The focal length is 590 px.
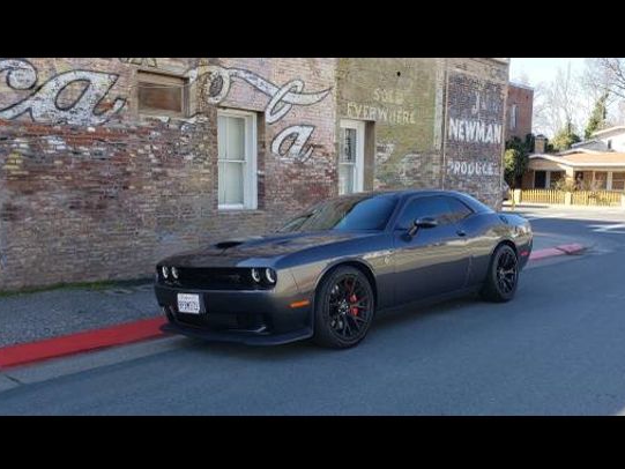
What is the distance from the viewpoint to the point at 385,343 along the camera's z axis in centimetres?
574

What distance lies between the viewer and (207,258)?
5.54m

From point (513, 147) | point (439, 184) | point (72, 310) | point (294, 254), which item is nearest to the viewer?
point (294, 254)

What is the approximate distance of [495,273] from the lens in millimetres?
7364

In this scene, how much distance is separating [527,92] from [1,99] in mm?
44756

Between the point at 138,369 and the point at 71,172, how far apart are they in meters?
4.27

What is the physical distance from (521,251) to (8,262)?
6.85m

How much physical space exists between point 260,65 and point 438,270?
571 cm

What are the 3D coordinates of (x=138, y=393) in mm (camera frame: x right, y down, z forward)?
(-1332, 1213, 4531)

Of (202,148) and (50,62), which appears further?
(202,148)

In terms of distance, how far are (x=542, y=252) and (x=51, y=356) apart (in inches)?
417

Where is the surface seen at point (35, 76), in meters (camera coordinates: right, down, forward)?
(-3.70, -2.11, 7.96)

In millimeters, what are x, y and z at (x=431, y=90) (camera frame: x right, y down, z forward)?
(2914, -3520, 14441)

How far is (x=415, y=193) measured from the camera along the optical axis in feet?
22.4

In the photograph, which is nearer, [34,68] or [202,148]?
[34,68]

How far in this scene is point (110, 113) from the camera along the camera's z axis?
8.70m

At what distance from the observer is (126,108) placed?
349 inches

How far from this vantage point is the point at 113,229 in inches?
351

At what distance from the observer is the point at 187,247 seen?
388 inches

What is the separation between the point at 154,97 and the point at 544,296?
6.57 meters

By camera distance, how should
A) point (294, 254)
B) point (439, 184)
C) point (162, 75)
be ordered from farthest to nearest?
point (439, 184) > point (162, 75) > point (294, 254)

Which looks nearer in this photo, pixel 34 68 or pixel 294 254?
pixel 294 254

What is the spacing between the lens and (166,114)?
9.47 metres
